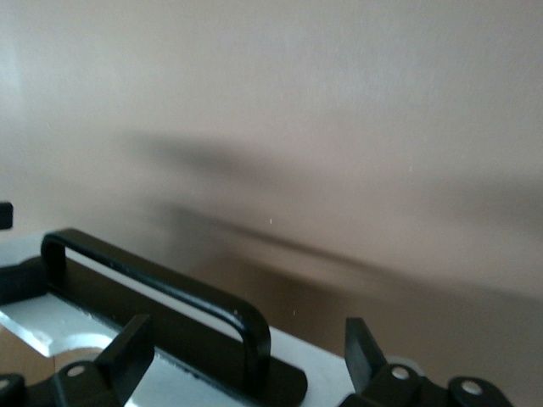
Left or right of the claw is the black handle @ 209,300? Left
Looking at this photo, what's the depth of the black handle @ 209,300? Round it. 0.16 metres
